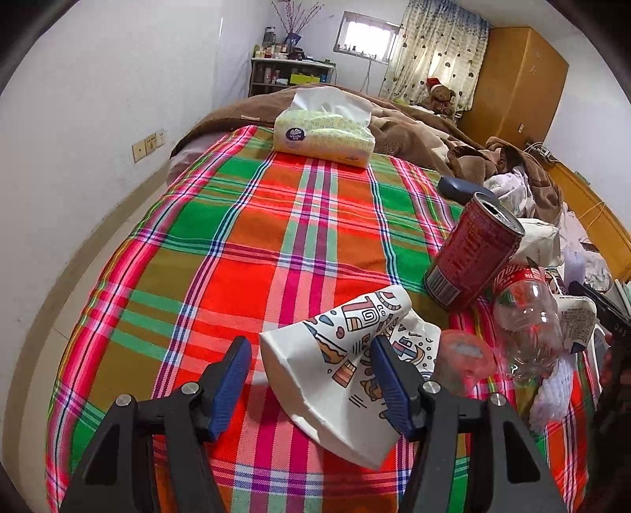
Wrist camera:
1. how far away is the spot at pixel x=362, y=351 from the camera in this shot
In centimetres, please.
Roughly 10.7 centimetres.
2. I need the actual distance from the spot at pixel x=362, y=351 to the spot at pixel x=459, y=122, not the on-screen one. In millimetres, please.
Roughly 2902 millimetres.
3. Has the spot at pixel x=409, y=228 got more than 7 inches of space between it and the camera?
Yes.
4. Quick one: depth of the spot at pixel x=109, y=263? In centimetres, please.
Roughly 13.6 centimetres.
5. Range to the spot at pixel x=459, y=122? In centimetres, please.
Roughly 186.9 centimetres.
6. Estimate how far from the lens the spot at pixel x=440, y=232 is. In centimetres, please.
Roughly 24.2 centimetres.
